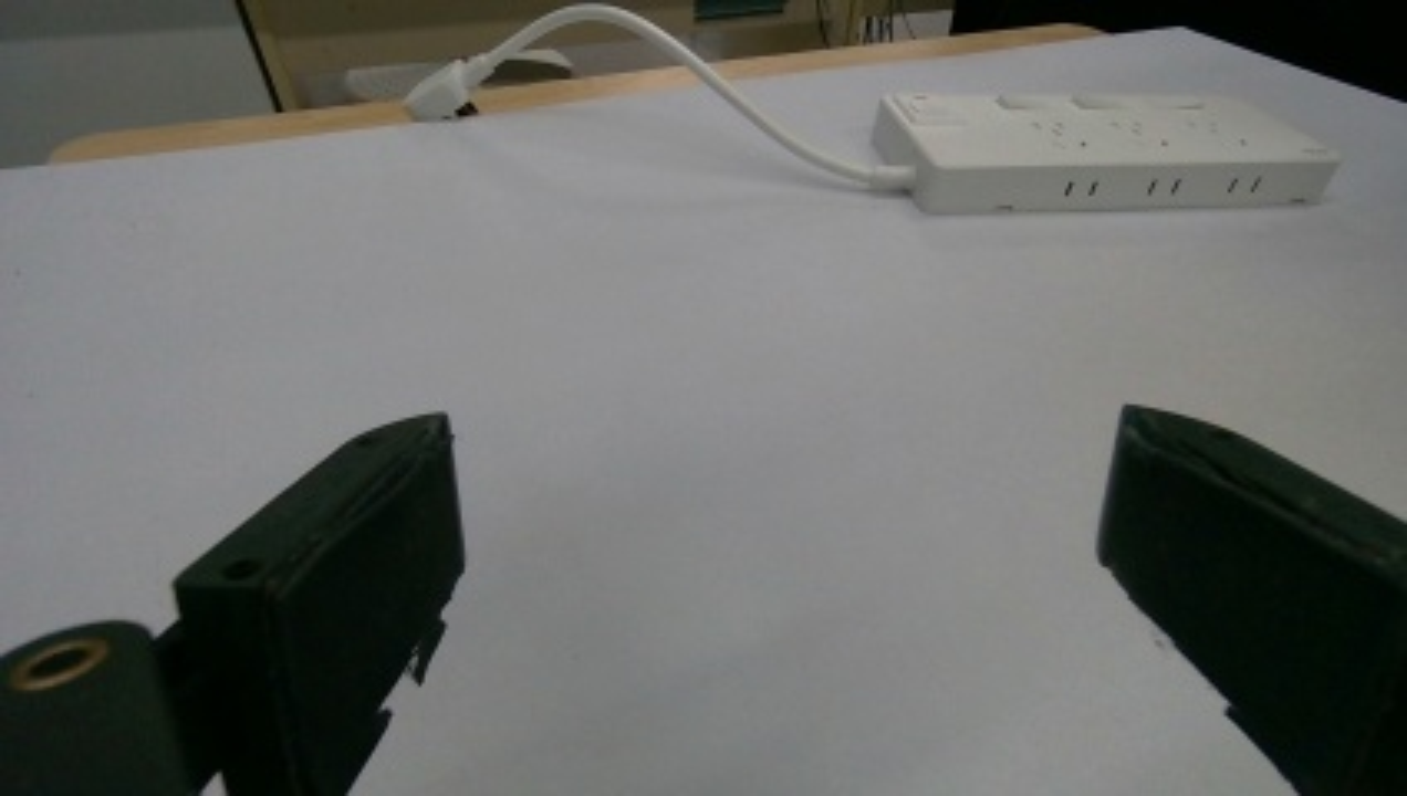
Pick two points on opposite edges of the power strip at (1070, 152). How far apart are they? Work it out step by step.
True span ≈ 22.3 cm
Edges: (881, 152), (1335, 152)
Span in pixels = 1335 − 881 = 454 px
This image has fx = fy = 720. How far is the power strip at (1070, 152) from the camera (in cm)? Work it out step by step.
Distance from the camera = focal length × true span / span in pixels = 720 × 22.3 / 454 = 35.4 cm
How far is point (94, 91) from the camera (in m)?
1.093
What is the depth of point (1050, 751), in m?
0.155
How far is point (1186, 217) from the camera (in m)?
0.347
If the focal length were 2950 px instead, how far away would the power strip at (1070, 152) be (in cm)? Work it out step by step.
Distance from the camera = focal length × true span / span in pixels = 2950 × 22.3 / 454 = 144.9 cm
